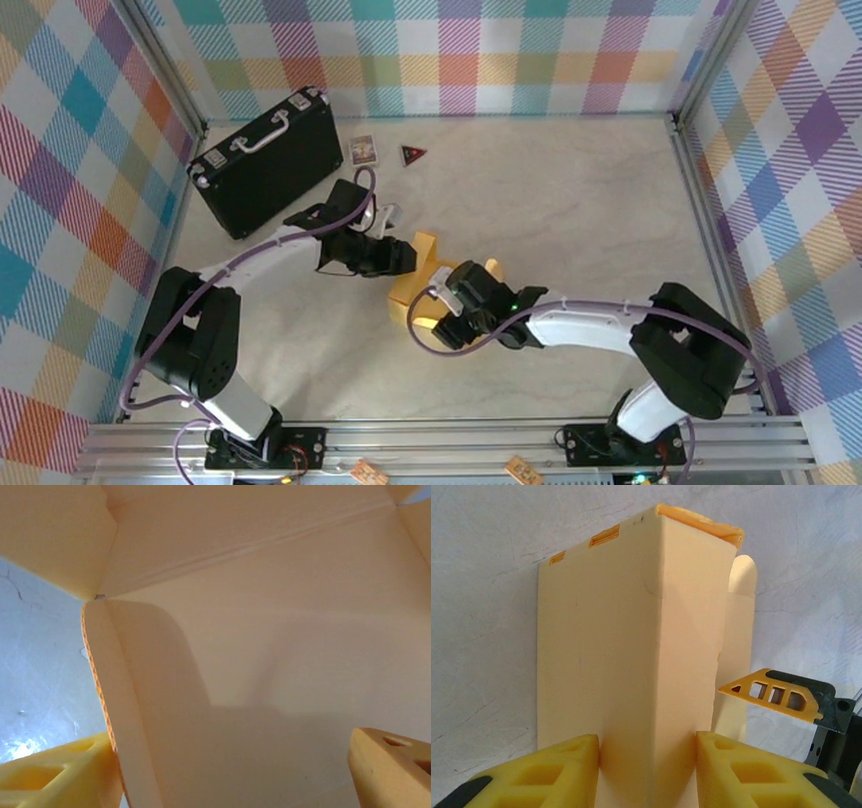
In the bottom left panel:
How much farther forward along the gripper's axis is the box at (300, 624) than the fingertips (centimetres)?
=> approximately 5 cm
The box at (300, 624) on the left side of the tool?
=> nope
